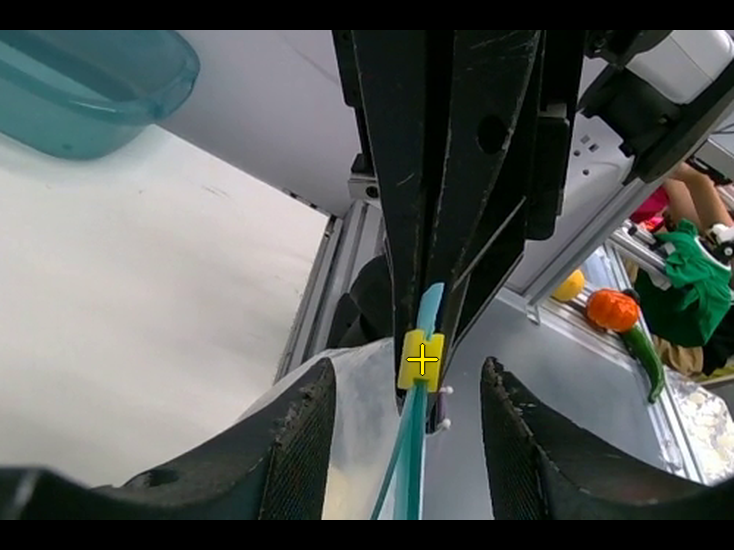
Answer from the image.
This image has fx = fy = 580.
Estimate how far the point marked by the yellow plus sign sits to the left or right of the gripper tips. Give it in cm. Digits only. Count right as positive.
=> +0.4
